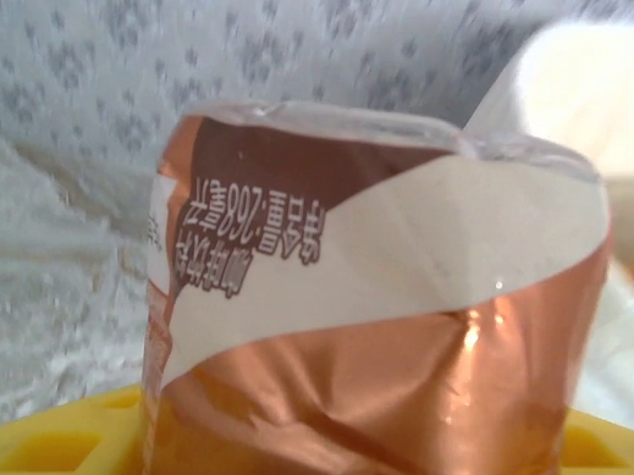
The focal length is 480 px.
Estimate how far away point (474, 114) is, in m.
0.252
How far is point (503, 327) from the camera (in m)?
0.053
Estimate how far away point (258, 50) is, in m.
0.404
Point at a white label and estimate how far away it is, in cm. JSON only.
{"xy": [163, 184], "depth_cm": 6.7}
